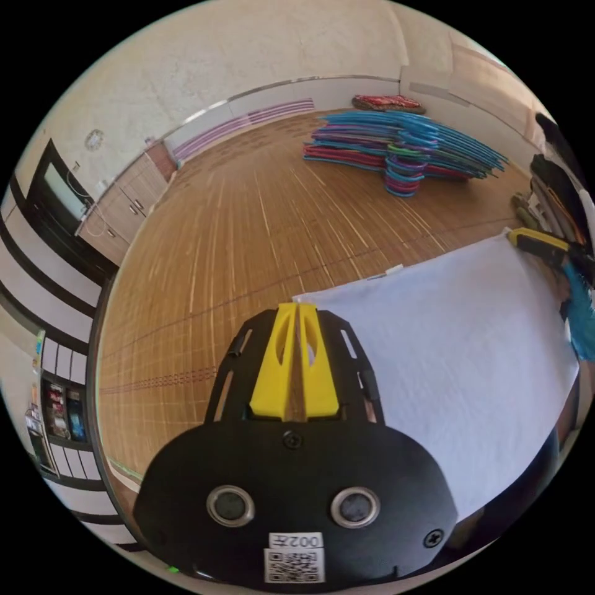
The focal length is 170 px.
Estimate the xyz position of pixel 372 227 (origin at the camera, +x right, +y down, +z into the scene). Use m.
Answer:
(0.122, -0.128, 0.267)

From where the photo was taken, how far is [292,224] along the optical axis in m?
0.309

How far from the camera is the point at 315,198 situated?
0.334m

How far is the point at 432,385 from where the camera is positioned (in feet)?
0.430

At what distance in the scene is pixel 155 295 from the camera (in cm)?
32.8

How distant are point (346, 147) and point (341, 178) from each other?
114 mm

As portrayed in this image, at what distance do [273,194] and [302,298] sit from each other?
0.309 metres

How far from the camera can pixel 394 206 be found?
28.2cm

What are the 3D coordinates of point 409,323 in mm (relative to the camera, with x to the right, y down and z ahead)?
(121, 23, 172)

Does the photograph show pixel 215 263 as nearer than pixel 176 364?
No

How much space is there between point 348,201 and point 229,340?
33.4 centimetres

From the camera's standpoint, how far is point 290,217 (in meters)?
0.321

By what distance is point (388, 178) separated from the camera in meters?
0.275

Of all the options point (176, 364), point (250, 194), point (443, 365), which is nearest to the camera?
point (443, 365)

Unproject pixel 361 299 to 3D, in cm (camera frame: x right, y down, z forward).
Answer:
(7.2, -0.4, 20.0)

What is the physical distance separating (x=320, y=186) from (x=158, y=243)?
0.536 m

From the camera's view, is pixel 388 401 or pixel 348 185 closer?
pixel 388 401

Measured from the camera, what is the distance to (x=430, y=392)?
129 millimetres

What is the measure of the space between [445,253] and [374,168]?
297mm

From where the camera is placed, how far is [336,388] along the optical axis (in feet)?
0.222

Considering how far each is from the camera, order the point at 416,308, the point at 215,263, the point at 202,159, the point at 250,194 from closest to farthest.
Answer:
the point at 416,308 < the point at 215,263 < the point at 250,194 < the point at 202,159

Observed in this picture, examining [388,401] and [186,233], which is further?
[186,233]

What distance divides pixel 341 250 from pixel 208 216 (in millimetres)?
396
